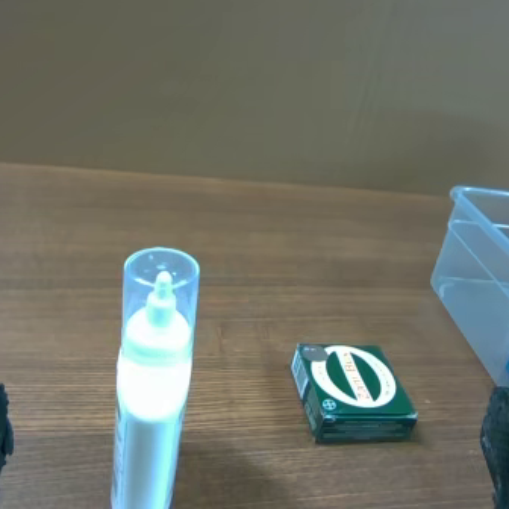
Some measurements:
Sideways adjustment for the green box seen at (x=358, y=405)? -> right 6.7 cm
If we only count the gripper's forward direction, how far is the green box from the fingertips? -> 15.5 cm
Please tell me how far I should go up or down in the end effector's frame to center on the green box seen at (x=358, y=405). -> down 15.3 cm
